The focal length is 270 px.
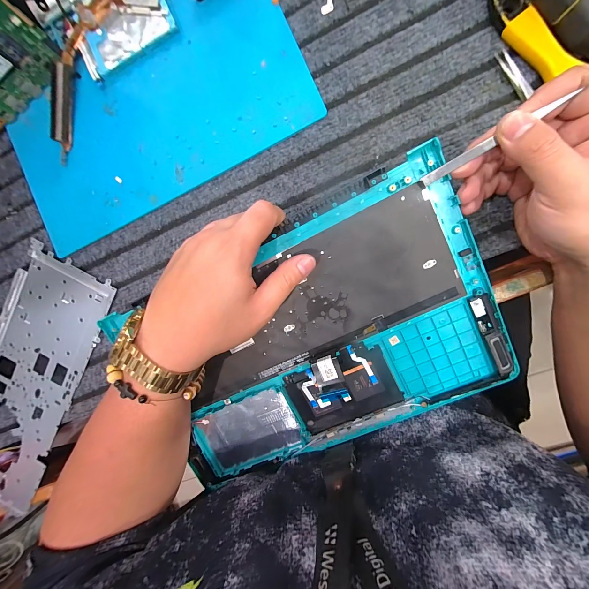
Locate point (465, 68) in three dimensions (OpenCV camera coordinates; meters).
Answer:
(0.158, -0.209, 0.250)

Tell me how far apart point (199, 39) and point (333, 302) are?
0.313 metres

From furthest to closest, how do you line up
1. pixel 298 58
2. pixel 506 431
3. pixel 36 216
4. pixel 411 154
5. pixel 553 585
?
pixel 36 216, pixel 298 58, pixel 506 431, pixel 411 154, pixel 553 585

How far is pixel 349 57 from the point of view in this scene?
0.267 meters

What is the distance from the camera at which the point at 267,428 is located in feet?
0.973

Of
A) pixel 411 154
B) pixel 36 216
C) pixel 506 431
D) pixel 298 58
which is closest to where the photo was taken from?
pixel 411 154

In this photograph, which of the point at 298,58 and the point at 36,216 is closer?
the point at 298,58

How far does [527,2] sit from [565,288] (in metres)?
0.243

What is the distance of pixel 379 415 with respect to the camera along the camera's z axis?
10.81 inches

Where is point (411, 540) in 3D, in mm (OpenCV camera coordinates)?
(81, 171, 189)

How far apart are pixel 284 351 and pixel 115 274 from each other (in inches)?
8.65

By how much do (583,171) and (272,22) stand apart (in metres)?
0.304

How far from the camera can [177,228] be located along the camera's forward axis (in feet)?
0.987

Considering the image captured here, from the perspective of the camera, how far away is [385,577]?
173 millimetres

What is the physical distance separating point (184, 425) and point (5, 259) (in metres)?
0.331

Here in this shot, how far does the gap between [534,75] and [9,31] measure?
506mm

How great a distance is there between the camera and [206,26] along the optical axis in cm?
28.6

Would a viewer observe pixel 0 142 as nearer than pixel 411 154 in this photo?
No

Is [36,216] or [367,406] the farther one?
[36,216]

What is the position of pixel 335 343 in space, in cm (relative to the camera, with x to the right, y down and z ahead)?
(4.0, 4.7, 26.5)

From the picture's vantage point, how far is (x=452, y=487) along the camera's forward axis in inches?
7.93

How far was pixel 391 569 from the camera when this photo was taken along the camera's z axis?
0.584 ft

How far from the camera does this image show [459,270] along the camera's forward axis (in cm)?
24.0
